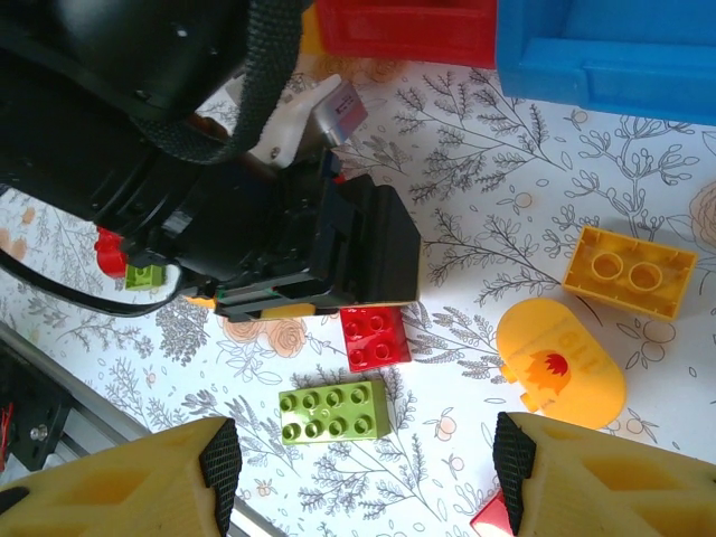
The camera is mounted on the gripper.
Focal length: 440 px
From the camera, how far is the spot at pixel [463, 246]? About 0.256 meters.
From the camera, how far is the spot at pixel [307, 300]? About 0.178 meters.
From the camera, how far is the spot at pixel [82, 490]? About 0.064 meters.
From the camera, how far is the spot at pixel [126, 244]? About 0.161 meters.
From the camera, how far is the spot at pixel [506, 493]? About 0.088 meters.
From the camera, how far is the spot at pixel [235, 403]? About 0.305 meters.
